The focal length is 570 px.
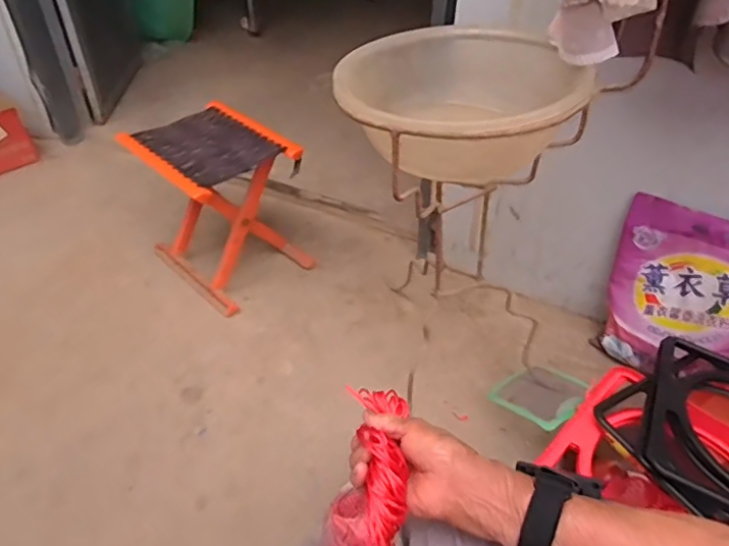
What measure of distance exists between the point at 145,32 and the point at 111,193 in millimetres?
847

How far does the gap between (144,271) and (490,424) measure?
2.954ft

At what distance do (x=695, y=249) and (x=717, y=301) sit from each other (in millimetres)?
100

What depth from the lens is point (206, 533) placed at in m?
0.89

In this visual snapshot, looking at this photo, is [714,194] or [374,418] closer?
[374,418]

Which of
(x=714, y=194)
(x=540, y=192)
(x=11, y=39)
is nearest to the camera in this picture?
(x=714, y=194)

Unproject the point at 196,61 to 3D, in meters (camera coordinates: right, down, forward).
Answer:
(-0.710, -0.896, 2.441)

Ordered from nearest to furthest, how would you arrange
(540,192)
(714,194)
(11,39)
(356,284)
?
1. (714,194)
2. (540,192)
3. (356,284)
4. (11,39)

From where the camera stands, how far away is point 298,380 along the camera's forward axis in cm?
110.1

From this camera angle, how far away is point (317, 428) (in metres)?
1.01

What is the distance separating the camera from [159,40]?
232.0 cm

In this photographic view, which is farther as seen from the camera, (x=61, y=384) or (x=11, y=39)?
(x=11, y=39)

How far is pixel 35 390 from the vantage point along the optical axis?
1189mm

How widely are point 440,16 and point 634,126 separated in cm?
39.6

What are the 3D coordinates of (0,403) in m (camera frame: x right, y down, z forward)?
(-0.729, 0.263, 1.174)

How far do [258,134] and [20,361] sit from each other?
69.4 centimetres

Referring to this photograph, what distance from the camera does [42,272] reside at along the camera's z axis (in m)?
1.51

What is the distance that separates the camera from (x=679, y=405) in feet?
2.76

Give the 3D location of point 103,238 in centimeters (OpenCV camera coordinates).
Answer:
(-70.0, -9.1, 155.9)

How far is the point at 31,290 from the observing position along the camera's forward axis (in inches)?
56.75

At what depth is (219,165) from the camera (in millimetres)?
1116

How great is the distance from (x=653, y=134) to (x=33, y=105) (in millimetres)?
1706

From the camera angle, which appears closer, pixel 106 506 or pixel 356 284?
pixel 106 506
